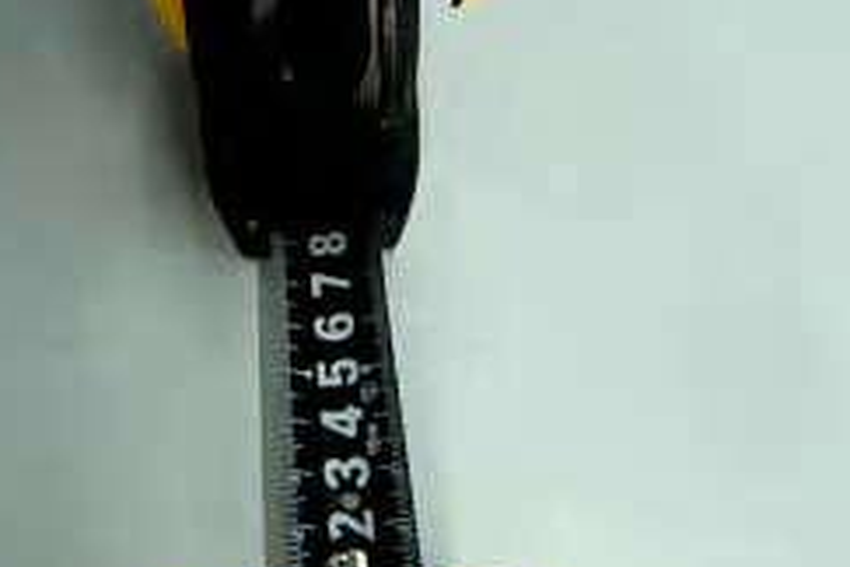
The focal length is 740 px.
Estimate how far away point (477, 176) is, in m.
0.184
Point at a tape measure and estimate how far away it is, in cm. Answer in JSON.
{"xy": [348, 551], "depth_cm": 11.5}
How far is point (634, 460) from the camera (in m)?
0.141
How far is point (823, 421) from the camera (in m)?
0.143
